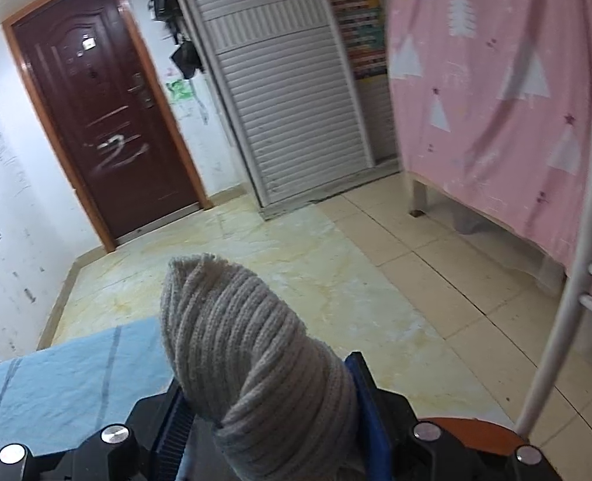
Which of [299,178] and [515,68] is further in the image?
[299,178]

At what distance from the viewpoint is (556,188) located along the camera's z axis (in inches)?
34.27

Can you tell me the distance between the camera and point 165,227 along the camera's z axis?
2.60m

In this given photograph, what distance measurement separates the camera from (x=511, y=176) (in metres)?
1.05

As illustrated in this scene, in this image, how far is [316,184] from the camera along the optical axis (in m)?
2.21

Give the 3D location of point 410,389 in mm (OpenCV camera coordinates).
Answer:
(356, 443, 981)

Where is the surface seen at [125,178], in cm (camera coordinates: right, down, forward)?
(-125.0, -48.5, 241.7)

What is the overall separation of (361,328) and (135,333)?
1.05 metres

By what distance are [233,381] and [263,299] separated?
2.5 centimetres

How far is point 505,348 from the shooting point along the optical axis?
38.89 inches

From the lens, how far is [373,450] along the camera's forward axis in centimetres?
7.8

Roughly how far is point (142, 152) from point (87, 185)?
0.49 meters

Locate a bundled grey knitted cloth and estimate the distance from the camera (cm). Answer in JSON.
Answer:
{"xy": [257, 380], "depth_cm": 8.5}

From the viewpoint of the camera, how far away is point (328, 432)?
0.276 ft

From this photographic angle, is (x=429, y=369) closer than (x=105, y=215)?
Yes

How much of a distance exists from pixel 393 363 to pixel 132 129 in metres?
2.26

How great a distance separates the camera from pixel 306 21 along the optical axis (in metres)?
1.76

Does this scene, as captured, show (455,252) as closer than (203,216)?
Yes
